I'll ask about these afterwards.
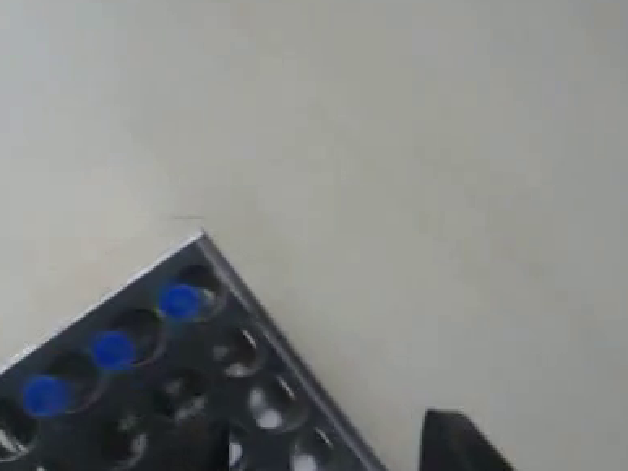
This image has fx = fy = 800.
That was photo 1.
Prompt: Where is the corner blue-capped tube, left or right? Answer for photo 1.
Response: left

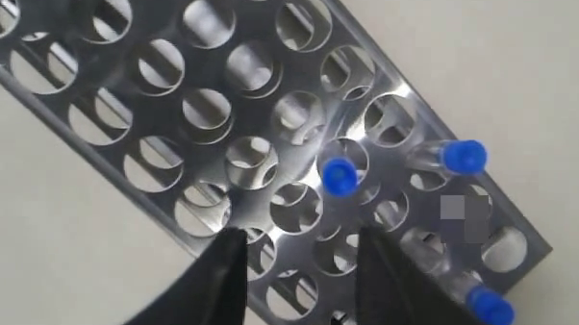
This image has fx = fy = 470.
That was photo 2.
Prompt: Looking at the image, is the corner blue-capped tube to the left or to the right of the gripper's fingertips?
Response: right

